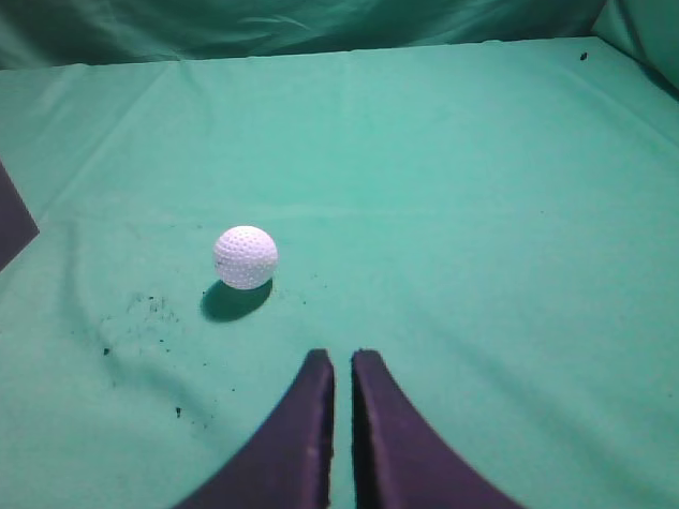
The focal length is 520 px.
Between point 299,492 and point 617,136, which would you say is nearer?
point 299,492

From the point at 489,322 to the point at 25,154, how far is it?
45.5 centimetres

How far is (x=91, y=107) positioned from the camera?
57.7 centimetres

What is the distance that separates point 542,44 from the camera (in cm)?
57.6

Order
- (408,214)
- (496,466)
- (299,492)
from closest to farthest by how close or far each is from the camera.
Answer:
1. (299,492)
2. (496,466)
3. (408,214)

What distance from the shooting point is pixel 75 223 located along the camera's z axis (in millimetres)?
403

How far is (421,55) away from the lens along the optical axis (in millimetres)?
594

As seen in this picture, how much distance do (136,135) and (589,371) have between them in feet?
1.442

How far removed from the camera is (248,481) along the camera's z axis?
0.226 feet

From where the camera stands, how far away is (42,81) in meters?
0.657

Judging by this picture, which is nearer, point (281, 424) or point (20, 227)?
point (281, 424)

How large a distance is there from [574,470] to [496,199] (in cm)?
19.6

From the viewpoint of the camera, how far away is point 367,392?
0.309 feet

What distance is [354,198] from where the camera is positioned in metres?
0.389

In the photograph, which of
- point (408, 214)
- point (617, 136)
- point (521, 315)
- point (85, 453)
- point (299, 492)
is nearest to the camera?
point (299, 492)

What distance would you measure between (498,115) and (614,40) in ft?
0.587

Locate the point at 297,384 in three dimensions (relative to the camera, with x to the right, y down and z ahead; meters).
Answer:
(-0.008, 0.024, 0.098)

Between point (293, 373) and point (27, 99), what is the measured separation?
545 millimetres

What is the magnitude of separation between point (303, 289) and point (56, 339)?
145mm

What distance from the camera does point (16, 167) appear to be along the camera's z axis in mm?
484

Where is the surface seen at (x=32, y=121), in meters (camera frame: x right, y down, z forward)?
(-0.327, -0.142, 0.563)

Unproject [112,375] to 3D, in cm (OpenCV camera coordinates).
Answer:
(-12.1, 6.4, 28.5)

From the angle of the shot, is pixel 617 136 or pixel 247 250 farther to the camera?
pixel 617 136
